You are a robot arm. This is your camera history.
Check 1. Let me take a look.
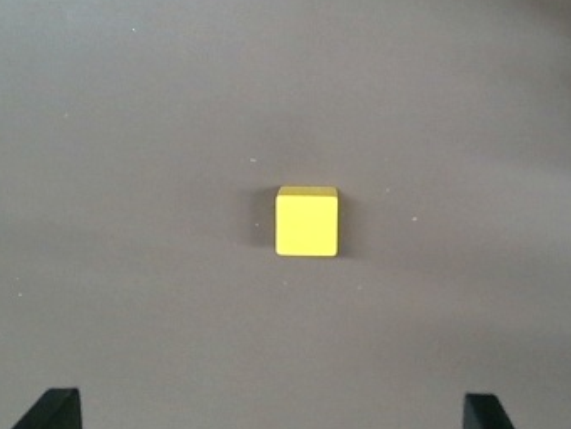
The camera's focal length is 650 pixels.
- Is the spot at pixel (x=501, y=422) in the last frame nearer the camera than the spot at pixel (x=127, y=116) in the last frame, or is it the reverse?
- That would be the spot at pixel (x=501, y=422) in the last frame.
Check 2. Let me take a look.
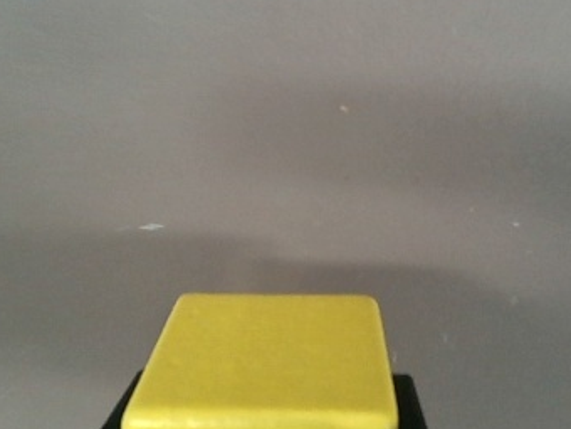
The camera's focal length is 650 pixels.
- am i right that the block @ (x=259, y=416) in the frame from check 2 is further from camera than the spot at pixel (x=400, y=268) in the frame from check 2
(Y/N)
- N
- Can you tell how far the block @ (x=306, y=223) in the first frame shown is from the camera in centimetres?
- Depth: 52.8cm.
